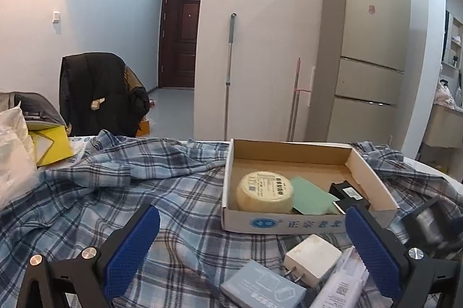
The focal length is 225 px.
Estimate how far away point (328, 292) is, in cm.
16.9
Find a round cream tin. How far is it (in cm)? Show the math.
Location: (265, 196)
Edge pixels: (236, 191), (293, 192)
Size in pixels = √((293 - 236)² + (192 - 191)²) = 57 px
Physical size ≈ 6.9 cm
Depth = focal length · physical size / size in pixels = 225 · 6.9 / 57 = 27.2 cm
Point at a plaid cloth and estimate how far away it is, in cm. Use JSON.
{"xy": [107, 208], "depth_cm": 25.6}
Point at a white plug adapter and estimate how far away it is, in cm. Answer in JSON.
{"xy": [313, 259], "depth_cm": 20.3}
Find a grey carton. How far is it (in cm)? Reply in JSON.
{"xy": [263, 292], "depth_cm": 16.6}
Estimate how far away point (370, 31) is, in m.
1.140
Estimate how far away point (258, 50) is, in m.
1.634
